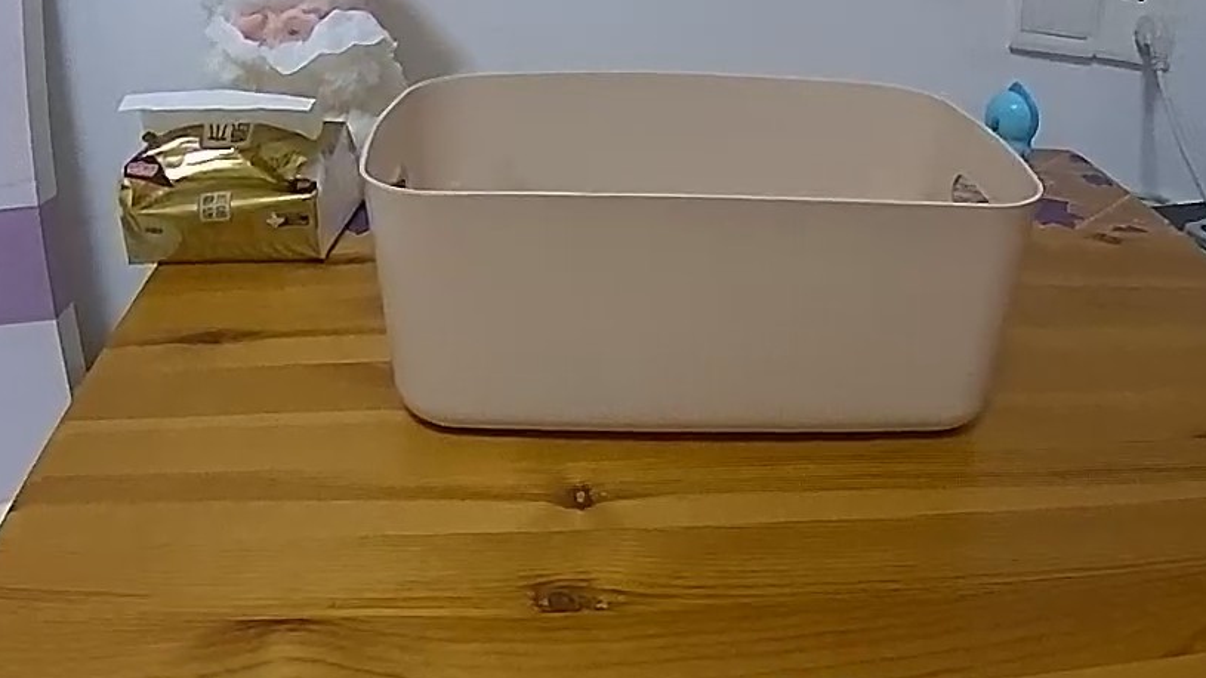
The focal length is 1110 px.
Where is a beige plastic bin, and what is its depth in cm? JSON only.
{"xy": [592, 250], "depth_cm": 42.9}
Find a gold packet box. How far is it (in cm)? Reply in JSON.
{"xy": [230, 176], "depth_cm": 66.0}
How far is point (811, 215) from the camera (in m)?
0.417
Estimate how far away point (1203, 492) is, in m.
0.450
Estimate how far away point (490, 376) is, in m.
0.469
